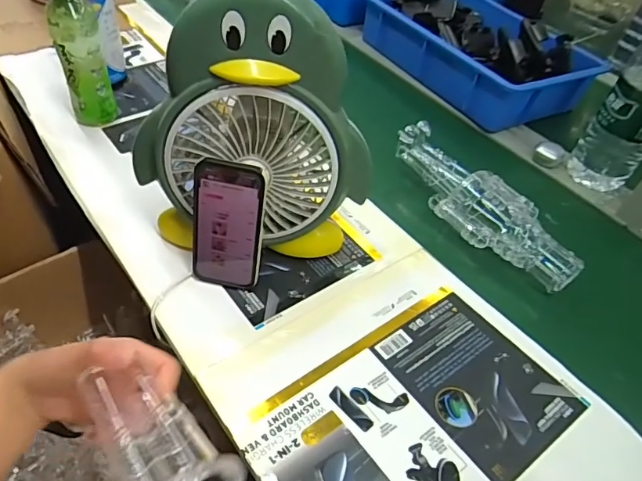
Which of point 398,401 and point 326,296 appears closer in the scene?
point 398,401

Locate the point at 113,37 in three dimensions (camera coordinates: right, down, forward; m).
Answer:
(-0.333, -0.324, 0.769)

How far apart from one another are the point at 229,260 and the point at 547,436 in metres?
0.378

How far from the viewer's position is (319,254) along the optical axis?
61.3 centimetres

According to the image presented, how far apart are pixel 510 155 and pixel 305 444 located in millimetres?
532

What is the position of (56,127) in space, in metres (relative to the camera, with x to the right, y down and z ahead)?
(-0.406, -0.172, 0.726)

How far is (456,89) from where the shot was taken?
0.875 meters

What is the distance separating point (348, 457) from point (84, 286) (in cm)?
57.9

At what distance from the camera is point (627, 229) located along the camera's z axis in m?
0.742

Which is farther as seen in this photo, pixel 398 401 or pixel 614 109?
pixel 614 109

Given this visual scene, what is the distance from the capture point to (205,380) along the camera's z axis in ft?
1.578

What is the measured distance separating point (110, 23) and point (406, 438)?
0.729 metres

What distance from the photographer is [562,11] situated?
4.009 ft

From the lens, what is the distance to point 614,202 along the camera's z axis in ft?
2.533

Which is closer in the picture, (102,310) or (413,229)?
(413,229)

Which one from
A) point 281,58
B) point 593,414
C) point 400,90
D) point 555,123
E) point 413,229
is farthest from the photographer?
point 555,123

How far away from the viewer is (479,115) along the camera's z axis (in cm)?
85.4

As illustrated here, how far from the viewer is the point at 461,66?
33.84 inches

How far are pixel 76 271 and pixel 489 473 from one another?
2.100 ft

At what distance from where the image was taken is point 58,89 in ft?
2.647

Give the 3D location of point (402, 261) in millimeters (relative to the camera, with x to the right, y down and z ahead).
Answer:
(102, 28, 622)

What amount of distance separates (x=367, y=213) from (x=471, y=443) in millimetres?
322

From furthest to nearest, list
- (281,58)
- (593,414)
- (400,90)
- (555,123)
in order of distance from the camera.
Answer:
(555,123) → (400,90) → (593,414) → (281,58)
